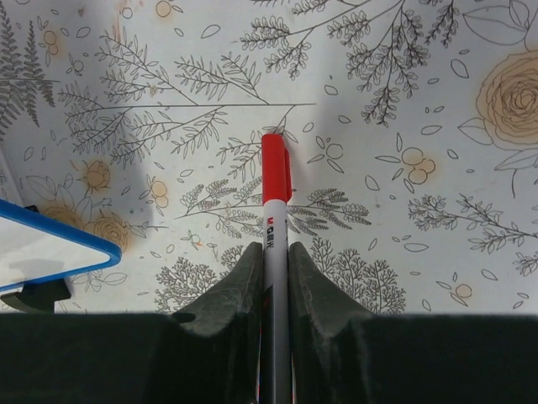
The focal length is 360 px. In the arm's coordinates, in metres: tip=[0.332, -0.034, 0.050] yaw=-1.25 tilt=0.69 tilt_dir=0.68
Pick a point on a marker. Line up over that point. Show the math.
Marker: pixel (276, 362)
Where the gripper would land: (302, 219)
Error right in the picture ~ 0.015 m, ignoring height (the point only appears left of the landing spot because of the viewpoint)
Error up in the picture ~ -0.011 m
Picture right, in the arm's axes = (cos(yaw), sin(yaw)) = (cos(-1.25), sin(-1.25)) = (0.315, -0.949)
Picture up, in the arm's axes = (-sin(yaw), cos(yaw)) = (0.949, 0.315)
Move = error right * picture right + error up * picture up = 0.015 * (0.315, -0.949) + (-0.011) * (0.949, 0.315) = (-0.006, -0.018) m
Goal = tip + move = (0.332, -0.034) + (-0.006, -0.018) = (0.326, -0.052) m
Length of the move = sqrt((-0.006)**2 + (-0.018)**2) = 0.019 m
Lined up to begin with (within 0.02 m)? 0.019 < 0.02, so yes
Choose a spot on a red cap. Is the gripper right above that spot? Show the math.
Red cap: pixel (276, 156)
Where the gripper would land: (302, 219)
Error right in the picture ~ -0.011 m
Error up in the picture ~ 0.034 m
Picture right, in the arm's axes = (cos(yaw), sin(yaw)) = (cos(-1.25), sin(-1.25)) = (0.315, -0.949)
Picture up, in the arm's axes = (-sin(yaw), cos(yaw)) = (0.949, 0.315)
Move = error right * picture right + error up * picture up = -0.011 * (0.315, -0.949) + 0.034 * (0.949, 0.315) = (0.029, 0.021) m
Goal = tip + move = (0.332, -0.034) + (0.029, 0.021) = (0.361, -0.013) m
Length of the move = sqrt(0.029**2 + 0.021**2) = 0.036 m
Lined up (within 0.02 m)? 0.036 >= 0.02, so no
